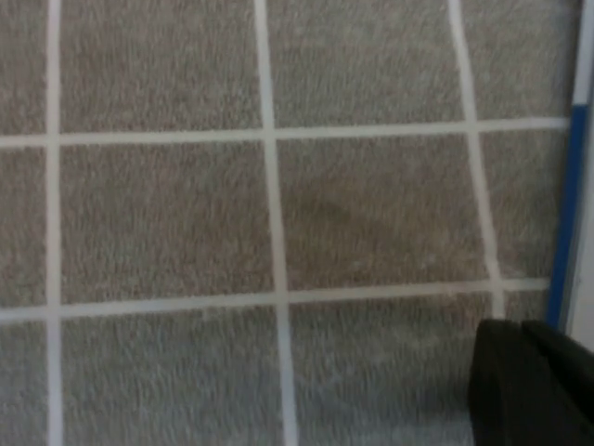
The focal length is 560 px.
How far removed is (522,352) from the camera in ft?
0.322

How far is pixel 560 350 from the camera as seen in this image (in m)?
0.099

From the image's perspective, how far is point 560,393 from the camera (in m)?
0.085

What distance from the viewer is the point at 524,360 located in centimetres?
9.5

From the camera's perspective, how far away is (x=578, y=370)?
9.2 cm

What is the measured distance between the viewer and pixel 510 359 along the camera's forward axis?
0.096m

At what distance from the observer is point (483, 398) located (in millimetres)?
105
